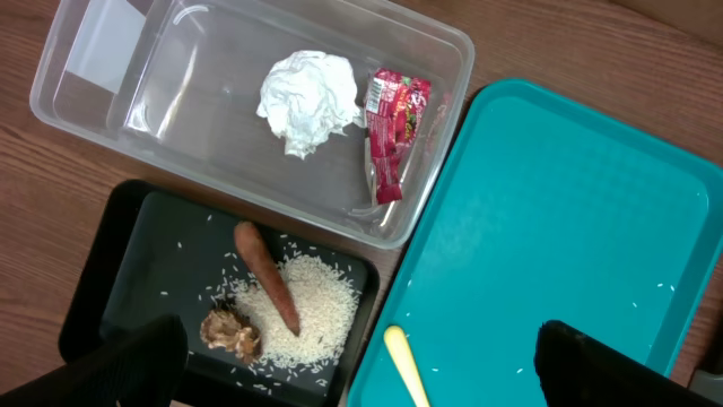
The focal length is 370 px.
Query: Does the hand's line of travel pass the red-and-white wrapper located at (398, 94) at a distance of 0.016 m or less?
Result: no
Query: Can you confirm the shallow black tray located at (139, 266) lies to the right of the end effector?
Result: no
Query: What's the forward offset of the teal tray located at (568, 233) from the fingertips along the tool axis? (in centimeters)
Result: 27.2 cm
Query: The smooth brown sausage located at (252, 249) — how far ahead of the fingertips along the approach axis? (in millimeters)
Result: 232 mm
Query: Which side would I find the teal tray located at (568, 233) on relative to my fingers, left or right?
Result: right
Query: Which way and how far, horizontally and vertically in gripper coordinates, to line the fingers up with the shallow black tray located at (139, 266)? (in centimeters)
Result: left 23.4 cm, then down 15.3 cm
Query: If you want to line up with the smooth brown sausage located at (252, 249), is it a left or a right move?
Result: left
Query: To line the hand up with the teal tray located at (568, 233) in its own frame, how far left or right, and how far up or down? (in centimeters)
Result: right 22.3 cm, then down 13.0 cm
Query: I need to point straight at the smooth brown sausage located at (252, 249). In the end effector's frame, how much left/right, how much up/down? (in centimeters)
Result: left 10.8 cm, then down 12.5 cm
